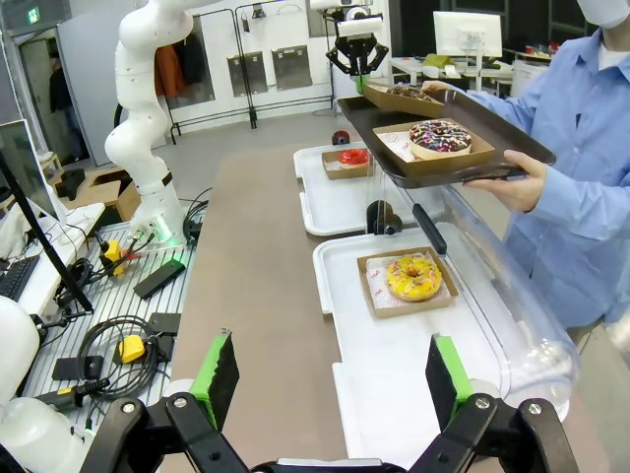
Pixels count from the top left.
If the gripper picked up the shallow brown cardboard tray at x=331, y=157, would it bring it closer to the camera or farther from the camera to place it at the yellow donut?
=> closer
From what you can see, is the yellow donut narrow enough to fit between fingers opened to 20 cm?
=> yes
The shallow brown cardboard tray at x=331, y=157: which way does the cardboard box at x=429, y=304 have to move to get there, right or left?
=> left
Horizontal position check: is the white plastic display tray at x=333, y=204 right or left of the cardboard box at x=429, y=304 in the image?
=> left
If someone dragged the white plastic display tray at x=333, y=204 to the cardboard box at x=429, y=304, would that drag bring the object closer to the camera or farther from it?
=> closer
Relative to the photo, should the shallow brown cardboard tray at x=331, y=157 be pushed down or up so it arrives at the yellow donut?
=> down
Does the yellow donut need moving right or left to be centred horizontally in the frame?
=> left
